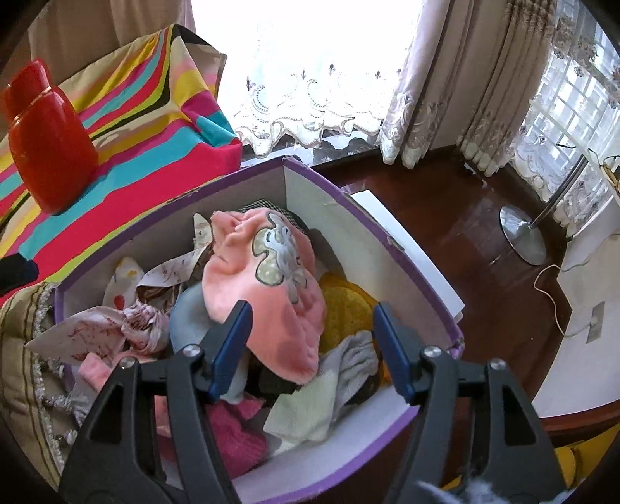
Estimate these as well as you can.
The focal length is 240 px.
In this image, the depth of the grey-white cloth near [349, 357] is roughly 19.2 cm.
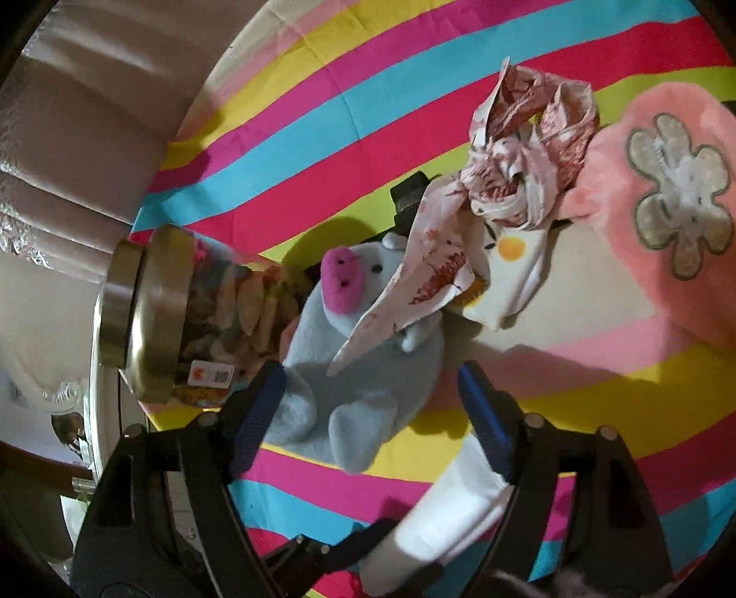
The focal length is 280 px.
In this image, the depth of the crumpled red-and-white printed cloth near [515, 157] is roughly 9.5 cm.
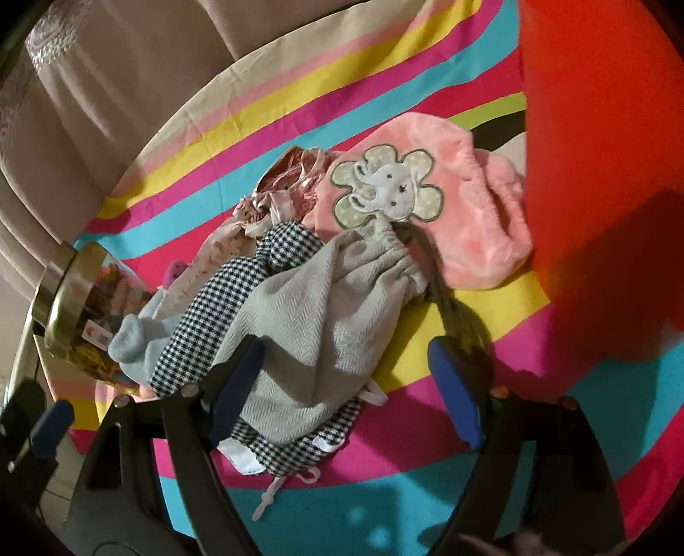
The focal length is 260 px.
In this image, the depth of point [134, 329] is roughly 13.8 cm.
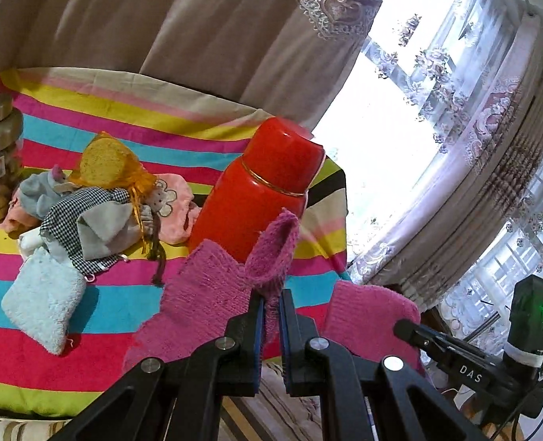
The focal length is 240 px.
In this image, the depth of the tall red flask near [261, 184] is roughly 26.2 cm.
